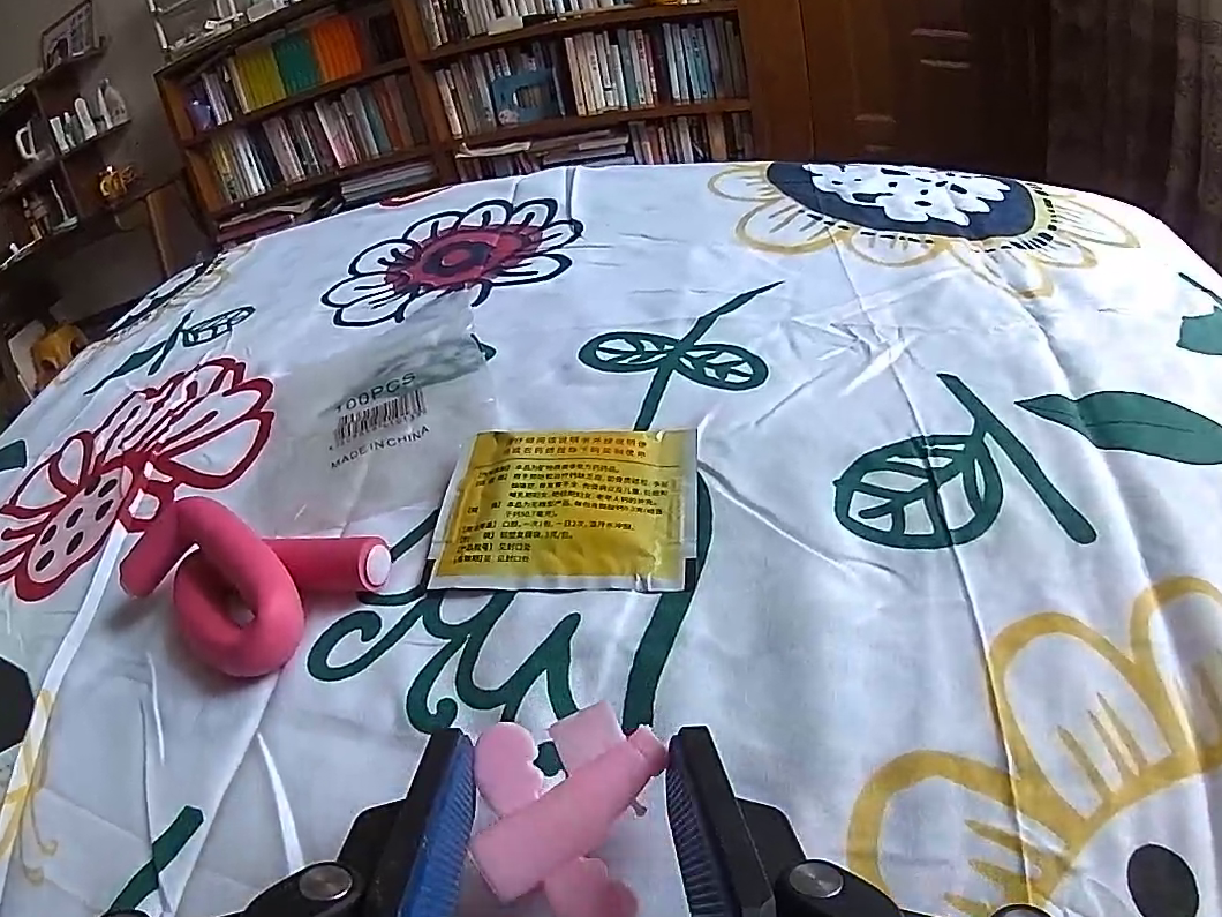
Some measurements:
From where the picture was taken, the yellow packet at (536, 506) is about 7.7 inches away.
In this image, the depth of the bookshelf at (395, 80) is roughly 58.2 inches.
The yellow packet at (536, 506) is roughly 2.8 inches across.
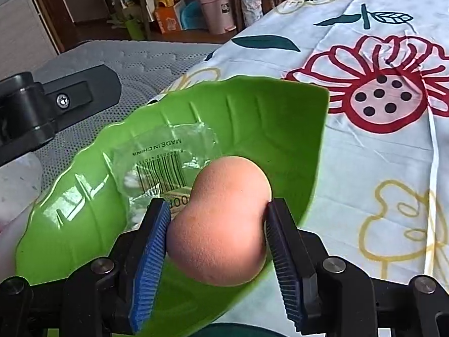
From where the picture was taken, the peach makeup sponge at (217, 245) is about 3.8 inches away.
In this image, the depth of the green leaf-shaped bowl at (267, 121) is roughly 9.4 inches.
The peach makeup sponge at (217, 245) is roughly 1.2 inches across.
